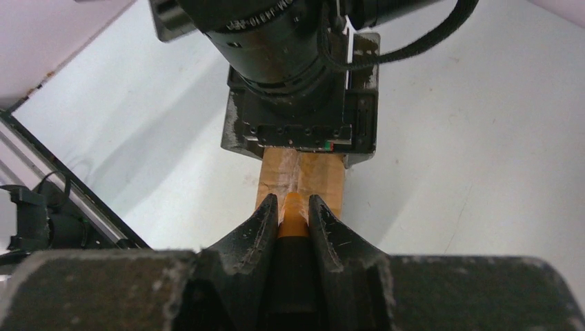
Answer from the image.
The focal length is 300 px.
Assess if the surface at <69, 156> is at a larger distance from the camera than the surface at <329, 63>.
A) No B) Yes
=> B)
How far away does the surface at <157, 50> sit from the point where this was shot?
A) 102cm B) 52cm
=> B)
How far apart, point to point, are the surface at <566, 162> and the surface at <329, 63>?
A) 47cm B) 75cm
=> A)
